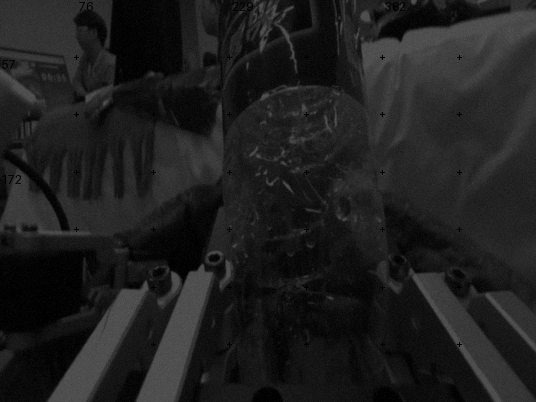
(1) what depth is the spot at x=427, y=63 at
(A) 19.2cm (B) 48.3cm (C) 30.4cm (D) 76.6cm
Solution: C
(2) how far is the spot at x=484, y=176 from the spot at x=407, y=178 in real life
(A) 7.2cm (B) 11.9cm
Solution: A
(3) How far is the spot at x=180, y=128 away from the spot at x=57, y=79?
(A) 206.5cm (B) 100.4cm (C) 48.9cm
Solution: A
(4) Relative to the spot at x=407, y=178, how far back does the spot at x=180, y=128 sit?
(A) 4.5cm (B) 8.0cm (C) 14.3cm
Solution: C
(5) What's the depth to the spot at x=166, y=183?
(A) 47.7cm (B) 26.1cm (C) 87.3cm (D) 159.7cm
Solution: A
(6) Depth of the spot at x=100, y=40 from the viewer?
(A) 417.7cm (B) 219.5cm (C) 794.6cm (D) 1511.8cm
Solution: B
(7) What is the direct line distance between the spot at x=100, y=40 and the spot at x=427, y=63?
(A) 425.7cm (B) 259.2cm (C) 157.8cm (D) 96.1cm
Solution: B
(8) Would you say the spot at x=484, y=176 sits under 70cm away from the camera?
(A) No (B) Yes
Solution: B
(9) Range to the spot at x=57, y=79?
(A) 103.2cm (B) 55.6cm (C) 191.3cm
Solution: C
